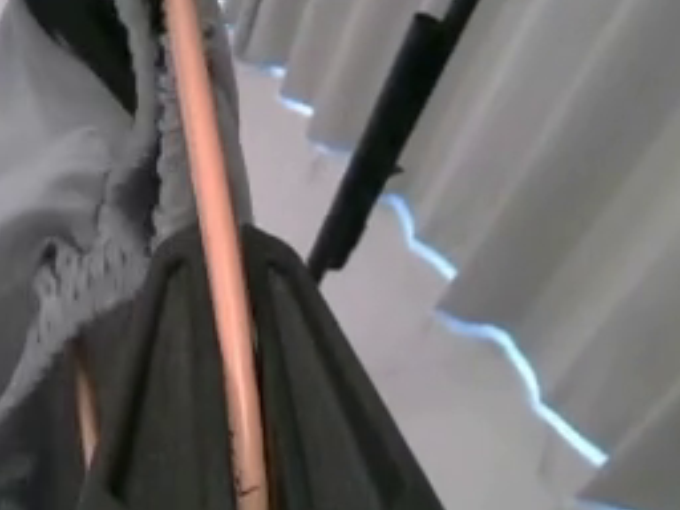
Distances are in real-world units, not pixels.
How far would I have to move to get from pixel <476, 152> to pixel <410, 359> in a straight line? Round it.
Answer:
Pixel <476, 152> and pixel <410, 359> sit about 0.41 m from each other.
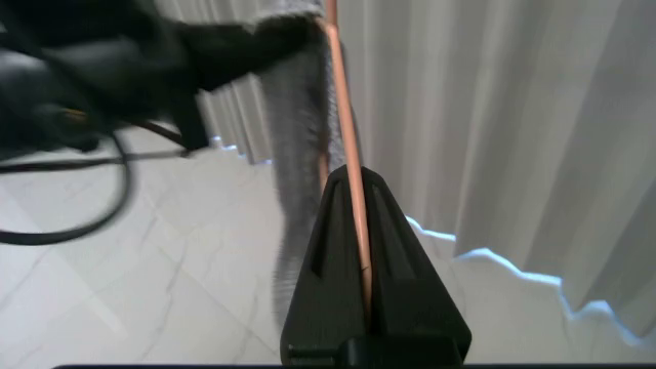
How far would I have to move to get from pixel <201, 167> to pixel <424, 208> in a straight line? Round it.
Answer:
Pixel <201, 167> and pixel <424, 208> sit about 1.44 m from each other.
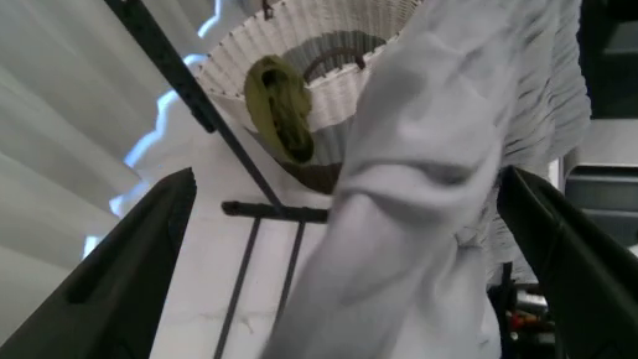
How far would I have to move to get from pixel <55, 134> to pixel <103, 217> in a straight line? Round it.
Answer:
Pixel <55, 134> and pixel <103, 217> sit about 0.30 m from each other.
